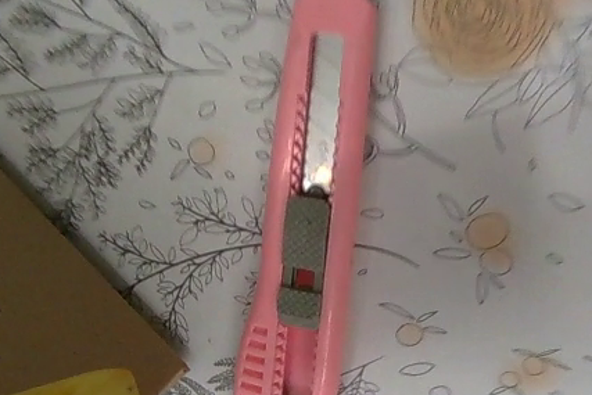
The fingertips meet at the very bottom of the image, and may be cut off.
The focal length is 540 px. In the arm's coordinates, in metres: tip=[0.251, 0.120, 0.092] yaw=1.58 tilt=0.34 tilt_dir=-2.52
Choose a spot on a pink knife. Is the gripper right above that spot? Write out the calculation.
Pink knife: at (309, 232)
Where the gripper would land: (419, 260)
Error right in the picture ≈ -0.031 m
Error up in the picture ≈ 0.011 m
Picture right, in the arm's axes = (cos(yaw), sin(yaw)) = (cos(1.58), sin(1.58)) = (-0.009, 1.000)
Picture up, in the arm's axes = (-sin(yaw), cos(yaw)) = (-1.000, -0.009)
Move = error right × picture right + error up × picture up = -0.031 × (-0.009, 1.000) + 0.011 × (-1.000, -0.009) = (-0.011, -0.031) m
New position = tip + move = (0.251, 0.120) + (-0.011, -0.031) = (0.240, 0.089) m
Distance to move = √((-0.011)² + (-0.031)²) = 0.033 m
Lined up (within 0.02 m)? 0.033 ≥ 0.02, so no
